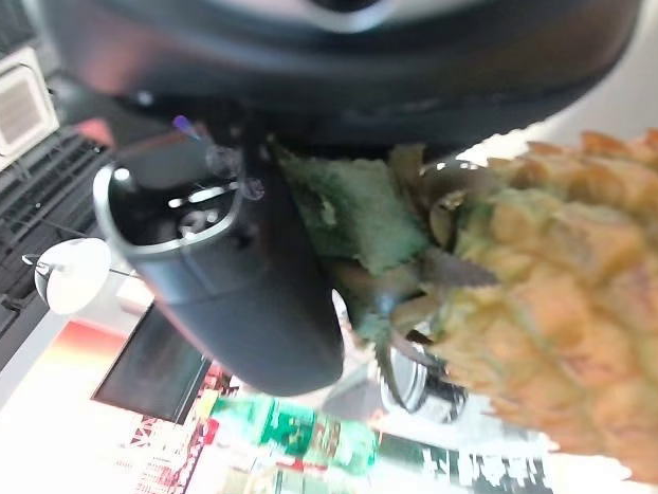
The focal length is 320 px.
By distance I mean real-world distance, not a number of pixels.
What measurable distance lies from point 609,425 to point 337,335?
66mm

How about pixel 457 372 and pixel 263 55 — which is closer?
pixel 263 55

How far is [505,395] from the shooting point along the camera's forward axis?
77 mm

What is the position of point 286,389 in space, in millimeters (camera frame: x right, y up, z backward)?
(-12, -40, -87)

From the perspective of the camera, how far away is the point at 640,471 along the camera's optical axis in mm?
84

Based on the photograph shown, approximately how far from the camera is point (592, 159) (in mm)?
96

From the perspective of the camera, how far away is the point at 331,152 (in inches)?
2.74

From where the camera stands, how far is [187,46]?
0.046m

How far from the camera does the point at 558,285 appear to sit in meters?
0.073

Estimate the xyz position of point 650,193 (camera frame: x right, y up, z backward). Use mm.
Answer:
(84, 14, -82)

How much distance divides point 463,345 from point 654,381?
40 mm

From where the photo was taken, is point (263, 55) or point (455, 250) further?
point (455, 250)

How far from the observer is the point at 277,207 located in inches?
2.40

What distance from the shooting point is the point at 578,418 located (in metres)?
0.070

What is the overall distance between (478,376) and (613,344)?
1.17 inches

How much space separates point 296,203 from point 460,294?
0.047 metres

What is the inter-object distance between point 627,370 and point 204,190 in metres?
0.100

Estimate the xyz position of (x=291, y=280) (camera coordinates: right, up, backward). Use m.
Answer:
(-0.008, -0.007, -0.067)

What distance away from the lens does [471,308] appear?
0.080 meters

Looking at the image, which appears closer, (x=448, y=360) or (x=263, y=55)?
(x=263, y=55)

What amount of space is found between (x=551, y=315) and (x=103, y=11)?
0.315 ft
